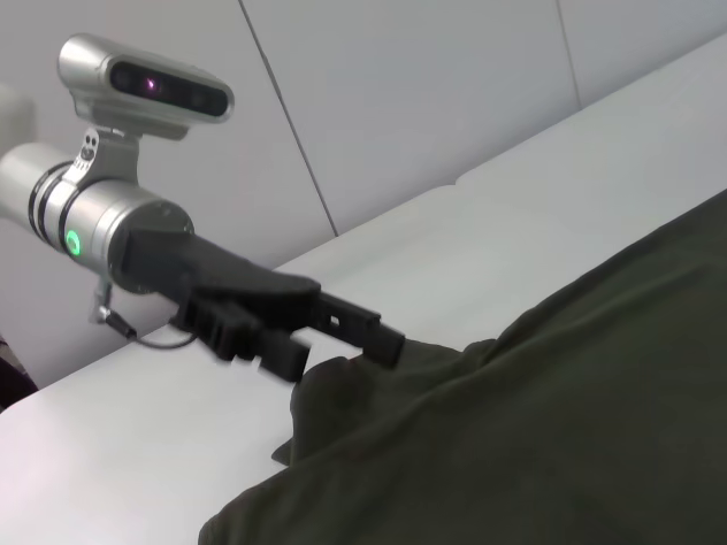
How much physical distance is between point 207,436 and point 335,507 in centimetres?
17.3

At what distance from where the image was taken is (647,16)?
0.933m

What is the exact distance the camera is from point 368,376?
0.549 metres

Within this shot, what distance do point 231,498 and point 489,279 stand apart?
0.288 metres

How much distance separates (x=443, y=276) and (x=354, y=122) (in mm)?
266

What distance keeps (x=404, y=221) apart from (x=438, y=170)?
0.114 m

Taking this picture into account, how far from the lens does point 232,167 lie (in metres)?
0.798

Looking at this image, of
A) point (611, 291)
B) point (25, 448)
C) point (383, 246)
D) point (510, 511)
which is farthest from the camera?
point (383, 246)

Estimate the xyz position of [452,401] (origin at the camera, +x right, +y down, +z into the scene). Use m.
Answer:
(0.062, 0.089, 0.481)

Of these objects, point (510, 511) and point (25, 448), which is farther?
point (25, 448)

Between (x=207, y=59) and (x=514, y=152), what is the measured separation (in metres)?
0.394

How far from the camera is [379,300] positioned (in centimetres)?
66.7

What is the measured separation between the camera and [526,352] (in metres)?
0.500

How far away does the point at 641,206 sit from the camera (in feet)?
2.105

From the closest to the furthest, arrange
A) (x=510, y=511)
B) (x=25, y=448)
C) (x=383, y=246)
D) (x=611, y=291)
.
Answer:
1. (x=510, y=511)
2. (x=611, y=291)
3. (x=25, y=448)
4. (x=383, y=246)

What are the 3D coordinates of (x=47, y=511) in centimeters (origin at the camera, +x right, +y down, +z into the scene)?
(-24.9, 18.8, 55.7)

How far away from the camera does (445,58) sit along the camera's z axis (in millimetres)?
846

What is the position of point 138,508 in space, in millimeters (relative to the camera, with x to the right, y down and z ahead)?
(-164, 173, 515)

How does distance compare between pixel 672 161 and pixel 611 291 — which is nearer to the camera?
pixel 611 291

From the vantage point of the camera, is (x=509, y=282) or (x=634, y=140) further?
(x=634, y=140)

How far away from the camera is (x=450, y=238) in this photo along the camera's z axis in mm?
733

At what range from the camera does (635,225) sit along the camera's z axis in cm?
61.5

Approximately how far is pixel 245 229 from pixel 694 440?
0.569 m
